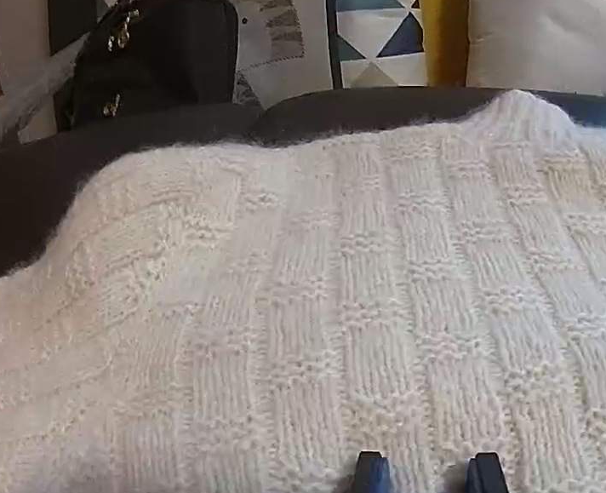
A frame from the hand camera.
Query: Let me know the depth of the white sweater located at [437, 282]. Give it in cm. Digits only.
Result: 15.2
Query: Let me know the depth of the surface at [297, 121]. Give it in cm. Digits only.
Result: 30.9
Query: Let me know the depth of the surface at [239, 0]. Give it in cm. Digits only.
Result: 67.8
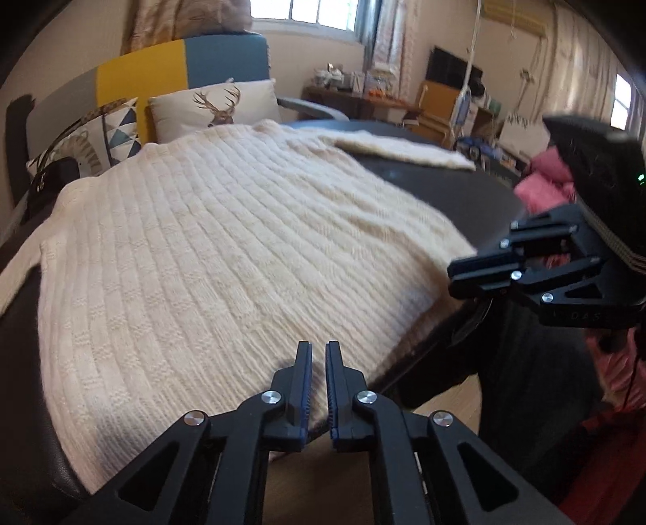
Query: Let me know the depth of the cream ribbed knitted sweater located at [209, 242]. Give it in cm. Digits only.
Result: 19.2
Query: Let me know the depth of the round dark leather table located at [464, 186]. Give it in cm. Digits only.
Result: 37.5
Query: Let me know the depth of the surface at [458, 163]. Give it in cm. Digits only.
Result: 43.5
